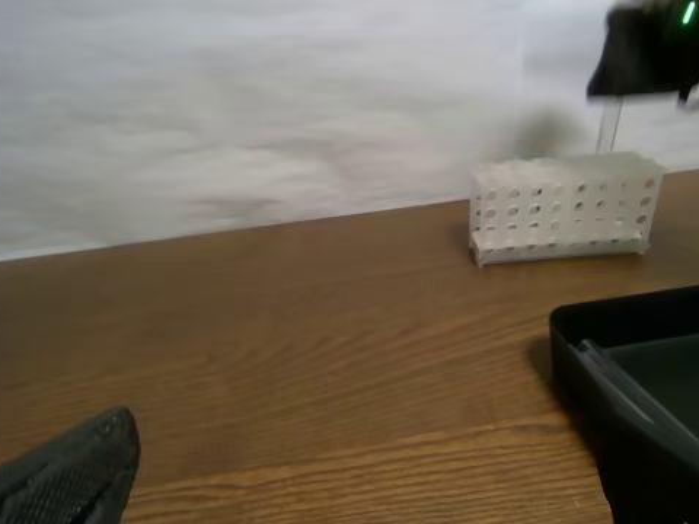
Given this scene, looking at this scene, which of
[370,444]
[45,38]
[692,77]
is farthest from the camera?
[45,38]

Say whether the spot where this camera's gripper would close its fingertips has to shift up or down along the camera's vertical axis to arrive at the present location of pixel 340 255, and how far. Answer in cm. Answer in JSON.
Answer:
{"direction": "up", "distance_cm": 4.4}

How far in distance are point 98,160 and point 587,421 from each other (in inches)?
22.73

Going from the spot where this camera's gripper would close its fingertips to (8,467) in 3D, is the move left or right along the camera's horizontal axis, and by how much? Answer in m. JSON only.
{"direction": "left", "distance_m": 0.055}

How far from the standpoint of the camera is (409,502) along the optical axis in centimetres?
27.0

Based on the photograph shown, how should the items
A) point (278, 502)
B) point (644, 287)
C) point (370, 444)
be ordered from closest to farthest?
point (278, 502), point (370, 444), point (644, 287)

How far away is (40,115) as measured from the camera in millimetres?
541

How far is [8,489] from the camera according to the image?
0.221 feet

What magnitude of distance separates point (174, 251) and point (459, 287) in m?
0.36

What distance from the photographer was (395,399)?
34.3cm

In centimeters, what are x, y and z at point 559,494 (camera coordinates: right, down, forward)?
(12.1, 13.3, 26.5)

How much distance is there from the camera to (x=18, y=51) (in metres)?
0.51

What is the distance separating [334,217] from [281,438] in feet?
1.21

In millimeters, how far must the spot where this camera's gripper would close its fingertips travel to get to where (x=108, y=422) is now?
49

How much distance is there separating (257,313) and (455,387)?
0.675ft

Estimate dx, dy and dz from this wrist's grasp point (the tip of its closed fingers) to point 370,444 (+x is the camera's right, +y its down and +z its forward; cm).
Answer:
(1.1, 8.4, 21.3)

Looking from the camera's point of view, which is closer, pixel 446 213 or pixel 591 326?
pixel 591 326

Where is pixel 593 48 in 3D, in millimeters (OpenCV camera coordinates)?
(306, -268, 579)

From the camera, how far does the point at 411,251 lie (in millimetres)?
540

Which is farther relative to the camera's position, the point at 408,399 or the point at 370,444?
the point at 408,399

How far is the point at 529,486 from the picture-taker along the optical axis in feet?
0.89

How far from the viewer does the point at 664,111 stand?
2.066ft

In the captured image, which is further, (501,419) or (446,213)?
(446,213)

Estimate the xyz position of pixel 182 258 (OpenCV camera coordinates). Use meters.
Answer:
(-0.201, -0.004, 0.576)

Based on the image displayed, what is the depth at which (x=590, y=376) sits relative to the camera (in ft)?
0.95

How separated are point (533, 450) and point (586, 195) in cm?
27.7

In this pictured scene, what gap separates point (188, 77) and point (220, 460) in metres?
0.42
